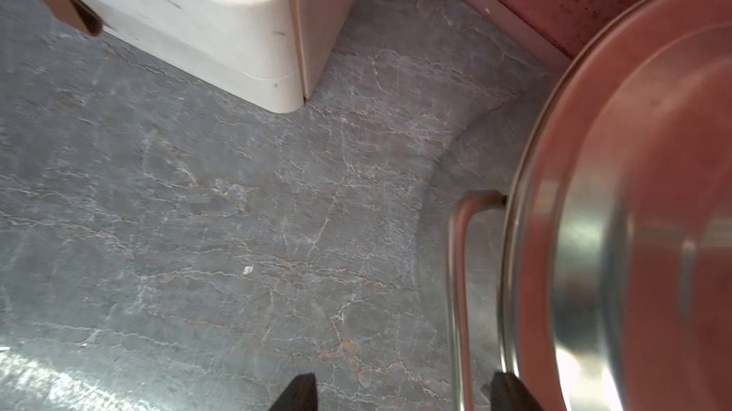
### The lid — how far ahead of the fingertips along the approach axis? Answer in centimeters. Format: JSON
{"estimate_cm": 4.9}

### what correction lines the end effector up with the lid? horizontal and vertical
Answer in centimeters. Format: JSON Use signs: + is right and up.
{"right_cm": 11.9, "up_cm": 0.3}

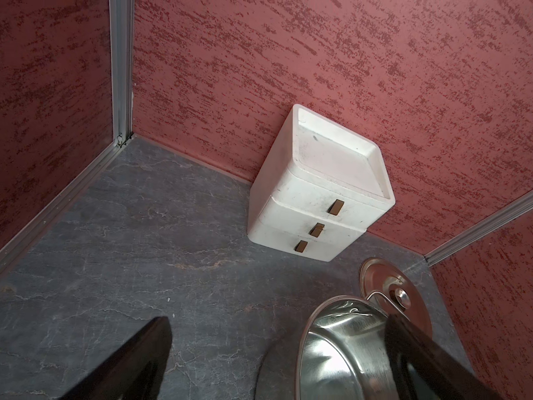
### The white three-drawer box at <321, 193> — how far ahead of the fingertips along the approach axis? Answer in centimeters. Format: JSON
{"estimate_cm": 35.9}

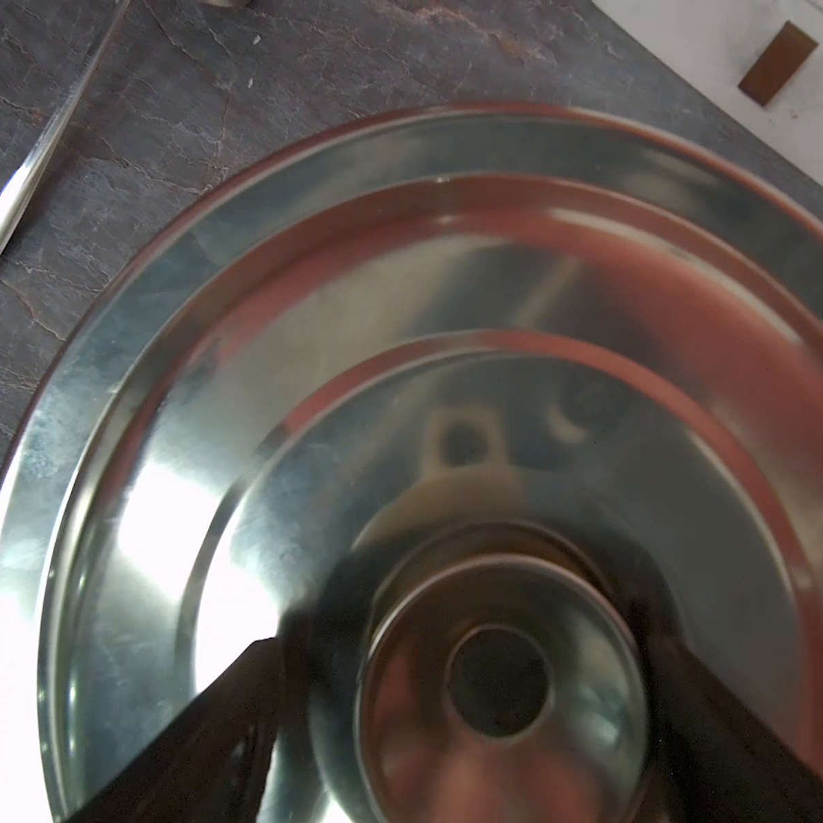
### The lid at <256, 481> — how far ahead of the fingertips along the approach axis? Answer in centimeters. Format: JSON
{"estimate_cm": 3.0}

